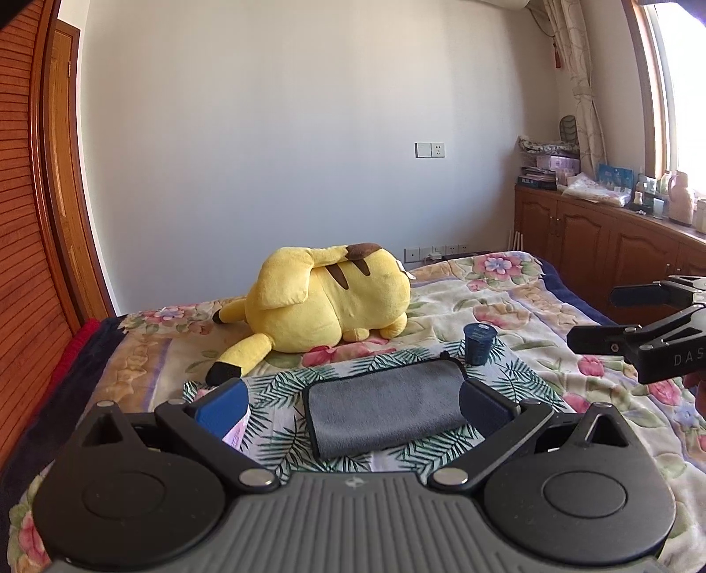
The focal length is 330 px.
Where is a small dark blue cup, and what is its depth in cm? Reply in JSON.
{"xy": [478, 344], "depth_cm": 58.1}
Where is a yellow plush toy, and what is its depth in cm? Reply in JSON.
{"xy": [326, 300], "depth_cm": 70.5}
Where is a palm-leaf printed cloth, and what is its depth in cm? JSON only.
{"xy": [282, 392], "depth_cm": 57.0}
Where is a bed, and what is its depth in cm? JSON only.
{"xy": [551, 308], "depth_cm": 81.5}
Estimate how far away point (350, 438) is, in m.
0.44
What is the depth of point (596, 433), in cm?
7.6
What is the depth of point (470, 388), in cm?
12.5
